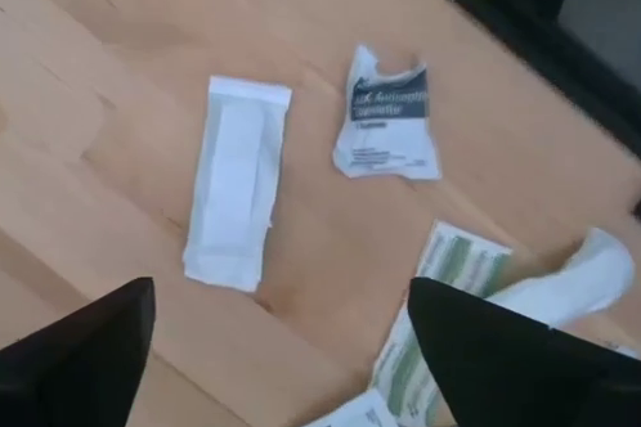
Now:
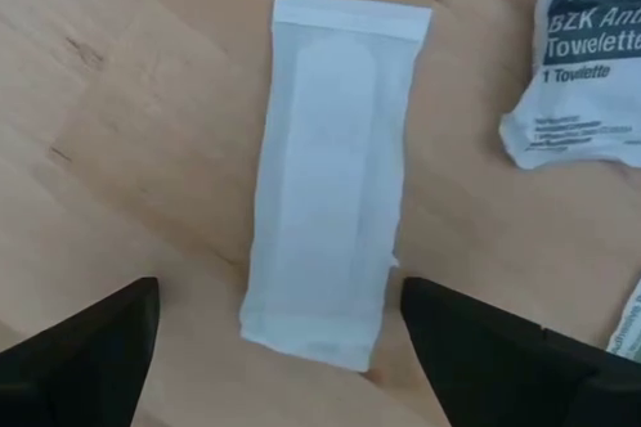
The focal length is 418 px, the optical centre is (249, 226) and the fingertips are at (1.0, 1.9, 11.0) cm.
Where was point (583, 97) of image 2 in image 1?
[376, 138]
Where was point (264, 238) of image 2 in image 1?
[198, 209]
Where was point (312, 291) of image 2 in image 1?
[225, 242]
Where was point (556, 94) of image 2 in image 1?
[361, 136]
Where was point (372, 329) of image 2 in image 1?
[258, 264]
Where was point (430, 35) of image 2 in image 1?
[292, 103]
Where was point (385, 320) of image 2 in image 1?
[266, 260]
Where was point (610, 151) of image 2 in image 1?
[397, 169]
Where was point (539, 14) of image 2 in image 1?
[348, 94]
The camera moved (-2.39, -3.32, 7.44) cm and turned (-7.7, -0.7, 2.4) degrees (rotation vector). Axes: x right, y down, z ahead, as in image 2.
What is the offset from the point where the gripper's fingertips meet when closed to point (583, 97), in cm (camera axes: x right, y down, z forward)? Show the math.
Match in image 1: (376, 138)
Lens distortion: small
Corrected for the turn = (376, 138) rotated by (7.7, 0.7, -2.4) degrees = (382, 71)
Parallax in x = 382 - 583 = -201 px
Pixels from centre = 382 - 249 = 133 px
Depth = (focal length · move right - pixels from centre · move ahead) / parallax = (418 · (-2.39) - 133 · 7.44) / (-201) = (-999.02 - 989.52) / (-201) = -1988.54 / (-201) = 9.9 cm
Right of the camera = (x - centre x) · depth / focal length = (583 - 249) · 9.9 / 418 = 7.9 cm
Down from the camera = (y - centre y) · depth / focal length = (97 - 226) · 9.9 / 418 = -3.1 cm
Offset = (right, down, depth) - fingertips = (7.9, -3.1, 9.9) - (1.0, 1.9, 11.0) = (6.9, -5.0, -1.1) cm
Is that point where the fingertips would close? no
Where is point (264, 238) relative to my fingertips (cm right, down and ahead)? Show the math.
Match in image 1: (198, 209)
Lens distortion: small
Corrected for the turn = (198, 209) rotated by (7.7, 0.7, -2.4) degrees = (201, 154)
Parallax in y = 154 - 238 = -84 px
Pixels from centre = 154 - 226 = -72 px
Depth = (focal length · move down - pixels from centre · move ahead) / parallax = (418 · (-3.32) - (-72) · 7.44) / (-84) = (-1387.76 - (-535.68)) / (-84) = -852.08 / (-84) = 10.1 cm
Right of the camera = (x - centre x) · depth / focal length = (264 - 249) · 10.1 / 418 = 0.4 cm
Down from the camera = (y - centre y) · depth / focal length = (238 - 226) · 10.1 / 418 = 0.3 cm
Offset = (right, down, depth) - fingertips = (0.4, 0.3, 10.1) - (1.0, 1.9, 11.0) = (-0.6, -1.6, -0.9) cm
Is that point where the fingertips would close? maybe
